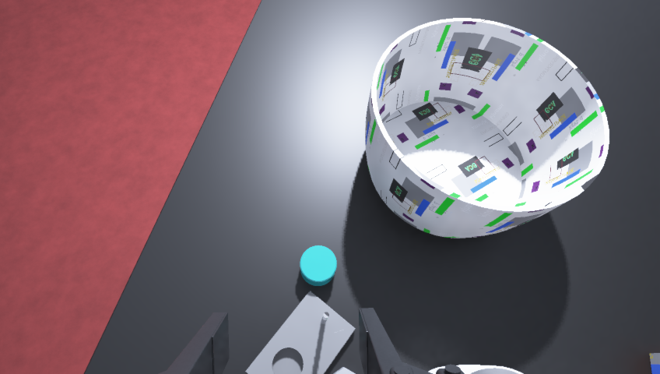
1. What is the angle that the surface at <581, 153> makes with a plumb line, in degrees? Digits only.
2
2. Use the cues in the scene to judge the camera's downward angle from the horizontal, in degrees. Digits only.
64
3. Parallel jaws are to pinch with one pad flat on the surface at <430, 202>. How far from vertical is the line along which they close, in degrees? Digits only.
88
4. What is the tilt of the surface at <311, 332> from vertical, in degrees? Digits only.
90
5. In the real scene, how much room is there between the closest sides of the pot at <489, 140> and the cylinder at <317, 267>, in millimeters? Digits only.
74
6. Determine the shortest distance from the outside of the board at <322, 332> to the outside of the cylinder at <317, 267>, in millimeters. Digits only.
6
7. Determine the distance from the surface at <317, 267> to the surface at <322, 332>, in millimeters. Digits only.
55
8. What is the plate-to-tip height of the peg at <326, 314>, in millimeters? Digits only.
55
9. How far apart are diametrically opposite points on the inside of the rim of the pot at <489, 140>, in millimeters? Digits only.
193
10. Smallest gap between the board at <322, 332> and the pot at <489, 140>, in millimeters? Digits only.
110
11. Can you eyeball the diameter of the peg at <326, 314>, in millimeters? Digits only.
4
